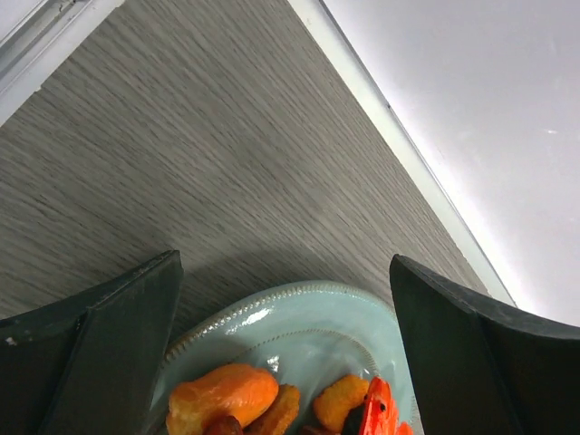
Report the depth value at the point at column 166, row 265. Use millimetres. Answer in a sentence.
Measured from the camera, the point at column 166, row 265 is 131 millimetres away.
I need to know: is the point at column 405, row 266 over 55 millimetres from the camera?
yes
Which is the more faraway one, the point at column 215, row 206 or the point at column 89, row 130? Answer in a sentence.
Given the point at column 215, row 206 and the point at column 89, row 130, the farther one from the lens is the point at column 215, row 206.
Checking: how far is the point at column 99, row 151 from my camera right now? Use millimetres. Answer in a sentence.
The point at column 99, row 151 lies at roughly 126 millimetres from the camera.
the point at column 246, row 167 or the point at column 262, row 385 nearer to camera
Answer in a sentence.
Of the point at column 246, row 167 and the point at column 262, row 385, the lower depth value goes to the point at column 262, row 385.
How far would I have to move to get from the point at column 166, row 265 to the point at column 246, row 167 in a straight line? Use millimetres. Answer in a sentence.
A string stretched from the point at column 166, row 265 to the point at column 246, row 167 would measure 56 millimetres.
